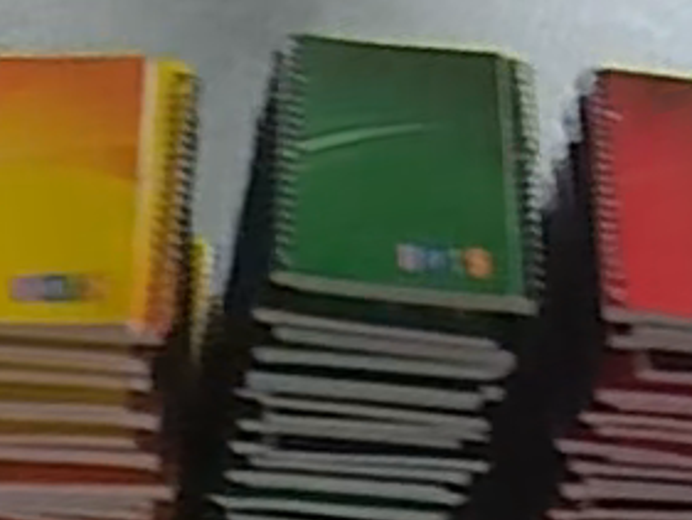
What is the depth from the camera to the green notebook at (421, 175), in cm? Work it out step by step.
Opposite edges: (403, 45), (403, 305)
Physical size parallel to the image plane ≈ 9.0 cm
Size in the image = 305 - 45 = 260 px
Focal length ≈ 1380 px
Depth = focal length * physical size / size in the image = 1380 * 9.0 / 260 = 47.8 cm
